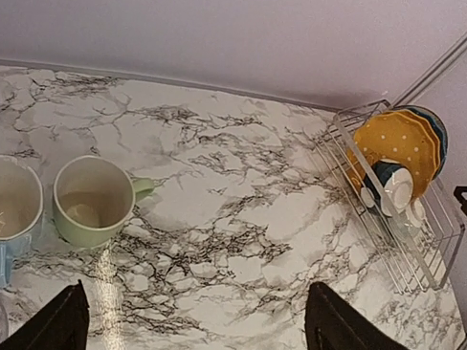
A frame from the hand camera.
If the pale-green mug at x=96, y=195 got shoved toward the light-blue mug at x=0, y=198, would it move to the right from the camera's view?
no
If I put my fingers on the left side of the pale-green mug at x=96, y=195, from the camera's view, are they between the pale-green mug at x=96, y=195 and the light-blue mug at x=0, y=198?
yes
